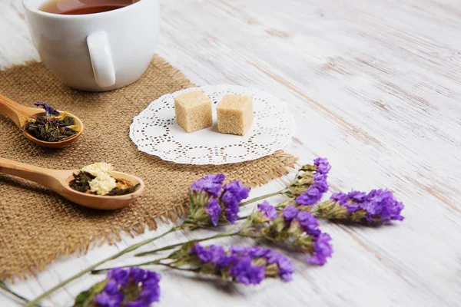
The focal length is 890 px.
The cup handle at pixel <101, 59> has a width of 14 mm.
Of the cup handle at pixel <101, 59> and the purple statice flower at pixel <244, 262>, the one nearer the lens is the purple statice flower.
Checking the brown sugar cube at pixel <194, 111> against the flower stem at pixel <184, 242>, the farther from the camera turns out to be the brown sugar cube.
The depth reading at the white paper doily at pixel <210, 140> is 585 mm.
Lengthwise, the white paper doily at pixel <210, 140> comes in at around 108 mm.
